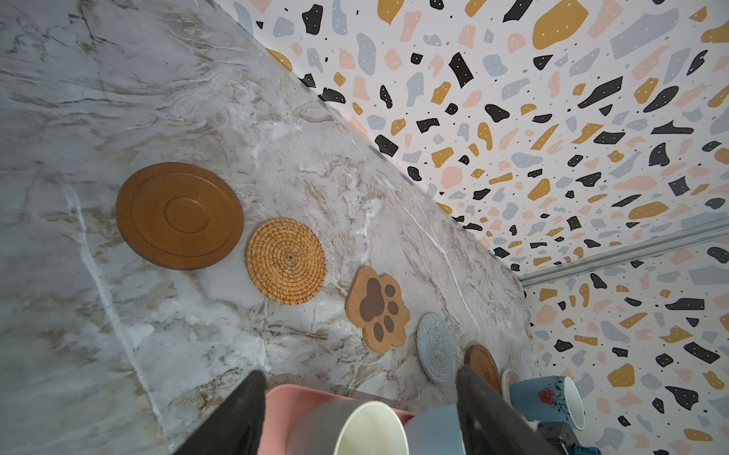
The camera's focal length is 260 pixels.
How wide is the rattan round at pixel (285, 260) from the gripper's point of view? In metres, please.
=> Something like 0.104 metres.
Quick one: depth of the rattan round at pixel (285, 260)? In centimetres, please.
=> The camera is 32.1 centimetres from the rattan round at pixel (285, 260).
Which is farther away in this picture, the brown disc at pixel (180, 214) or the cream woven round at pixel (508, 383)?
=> The cream woven round.
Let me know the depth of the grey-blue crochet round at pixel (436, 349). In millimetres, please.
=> Looks like 441 millimetres.
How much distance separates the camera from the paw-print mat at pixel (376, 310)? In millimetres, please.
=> The camera is 386 millimetres from the paw-print mat at pixel (376, 310).
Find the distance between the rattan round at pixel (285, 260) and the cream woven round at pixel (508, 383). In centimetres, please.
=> approx 54.5 centimetres
